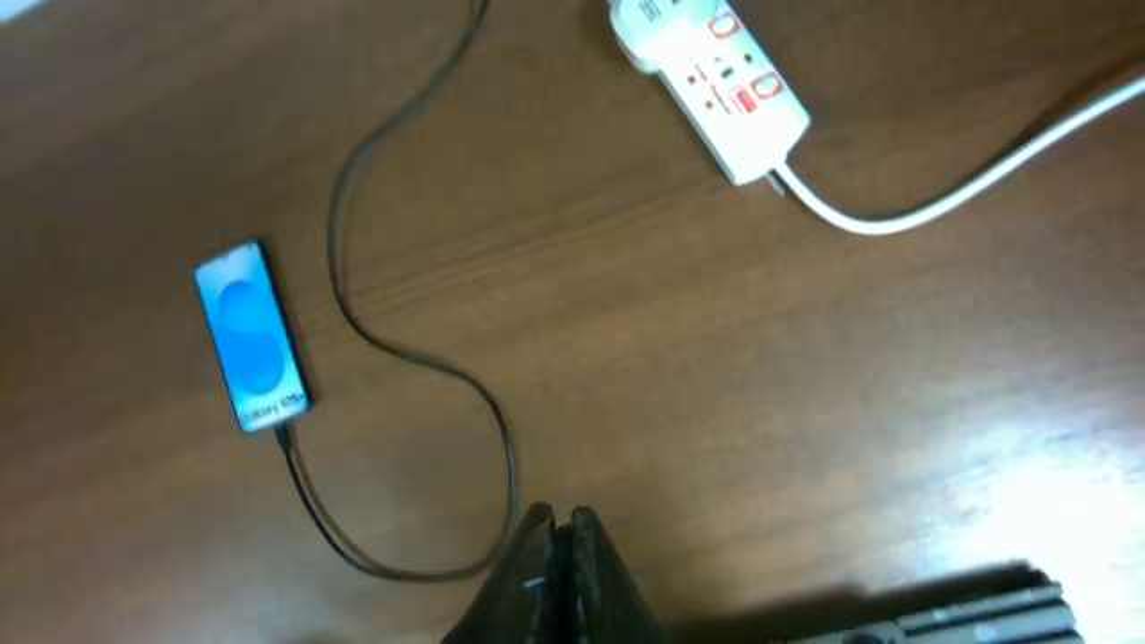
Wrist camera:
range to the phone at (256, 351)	50 centimeters
